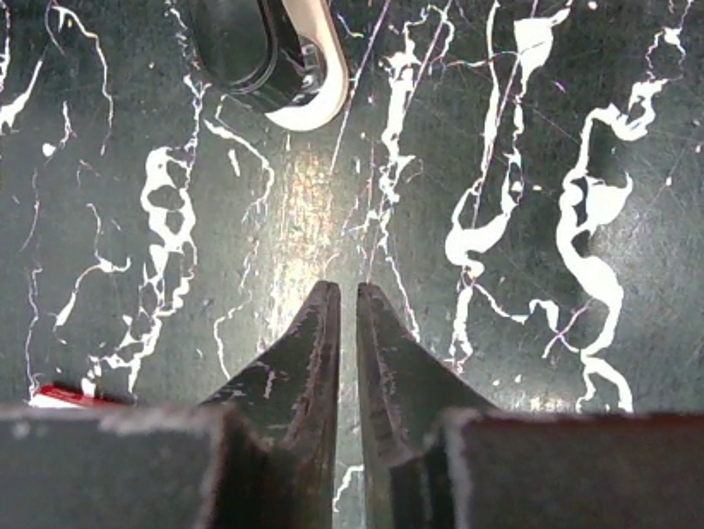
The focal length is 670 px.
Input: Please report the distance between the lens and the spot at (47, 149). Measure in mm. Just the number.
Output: 296
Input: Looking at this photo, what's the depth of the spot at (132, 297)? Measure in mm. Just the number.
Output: 295
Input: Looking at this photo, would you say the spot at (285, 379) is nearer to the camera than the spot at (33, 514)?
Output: Nope.
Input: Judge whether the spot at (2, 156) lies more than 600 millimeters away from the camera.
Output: Nope.
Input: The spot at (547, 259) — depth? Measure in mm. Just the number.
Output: 244
